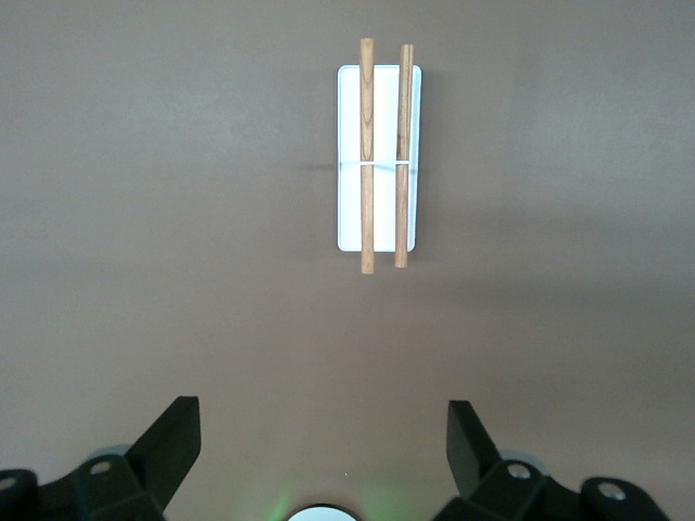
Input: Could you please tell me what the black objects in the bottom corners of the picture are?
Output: They appear to be the fingers of the gripper.
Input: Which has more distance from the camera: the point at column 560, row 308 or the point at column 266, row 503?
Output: point at column 266, row 503
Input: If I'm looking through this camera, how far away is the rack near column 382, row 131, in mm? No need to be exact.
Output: 534
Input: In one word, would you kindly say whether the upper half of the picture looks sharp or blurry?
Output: Sharp
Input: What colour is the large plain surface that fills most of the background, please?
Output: The surface is a brownish grey.
